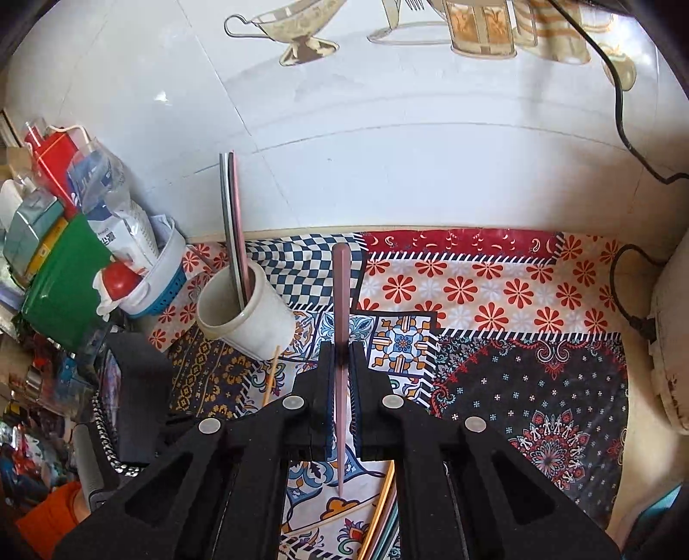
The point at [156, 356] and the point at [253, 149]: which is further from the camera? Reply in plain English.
Probably the point at [253, 149].

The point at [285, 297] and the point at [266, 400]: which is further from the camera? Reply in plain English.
Probably the point at [285, 297].

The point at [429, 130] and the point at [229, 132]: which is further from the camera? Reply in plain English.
Probably the point at [229, 132].

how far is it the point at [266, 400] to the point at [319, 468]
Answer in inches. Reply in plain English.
Estimated: 3.9 inches.

